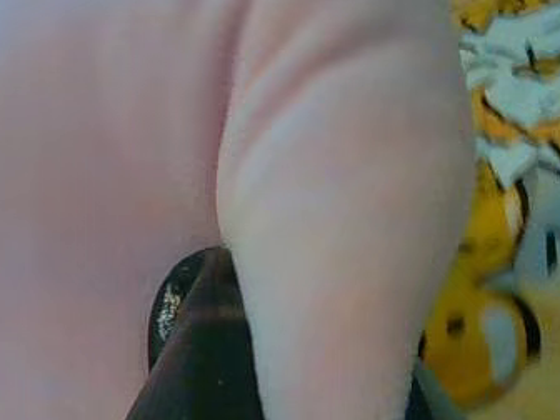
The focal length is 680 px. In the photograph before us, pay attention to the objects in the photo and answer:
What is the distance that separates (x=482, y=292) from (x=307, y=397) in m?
0.306

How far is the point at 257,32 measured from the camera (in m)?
0.098

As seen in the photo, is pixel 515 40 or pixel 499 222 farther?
pixel 515 40

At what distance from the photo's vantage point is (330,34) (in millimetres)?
94

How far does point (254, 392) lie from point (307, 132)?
1.33 inches

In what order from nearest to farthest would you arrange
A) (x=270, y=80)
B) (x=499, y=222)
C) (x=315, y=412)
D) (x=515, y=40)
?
1. (x=315, y=412)
2. (x=270, y=80)
3. (x=499, y=222)
4. (x=515, y=40)

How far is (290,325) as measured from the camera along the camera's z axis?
6.6 cm

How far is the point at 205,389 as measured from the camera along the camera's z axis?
0.061 meters

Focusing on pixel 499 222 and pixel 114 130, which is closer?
pixel 114 130

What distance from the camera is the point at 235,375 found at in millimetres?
62

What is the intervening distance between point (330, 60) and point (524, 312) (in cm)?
26.1

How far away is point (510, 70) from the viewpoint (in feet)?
1.966

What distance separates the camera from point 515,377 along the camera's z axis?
29.2 cm

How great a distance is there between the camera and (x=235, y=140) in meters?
0.092

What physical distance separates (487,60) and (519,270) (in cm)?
31.2

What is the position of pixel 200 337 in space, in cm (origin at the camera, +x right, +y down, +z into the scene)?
(-0.8, 1.3, 6.6)

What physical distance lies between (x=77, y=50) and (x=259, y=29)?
3.3 centimetres

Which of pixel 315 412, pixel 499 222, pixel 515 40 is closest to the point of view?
pixel 315 412

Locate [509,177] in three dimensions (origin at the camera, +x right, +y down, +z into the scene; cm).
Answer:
(14.9, -2.1, 45.9)

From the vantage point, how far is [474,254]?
0.405 meters

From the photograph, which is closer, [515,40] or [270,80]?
[270,80]

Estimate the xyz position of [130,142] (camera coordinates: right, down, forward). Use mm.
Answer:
(-25, -11, 111)

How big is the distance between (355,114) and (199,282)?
0.089 feet
